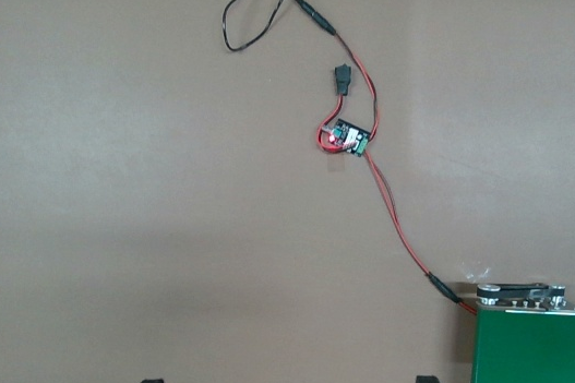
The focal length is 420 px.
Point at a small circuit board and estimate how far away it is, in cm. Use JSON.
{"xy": [346, 135], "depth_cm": 56.6}
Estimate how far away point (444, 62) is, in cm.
56.0
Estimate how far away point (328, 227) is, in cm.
59.0
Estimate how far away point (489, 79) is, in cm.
56.1
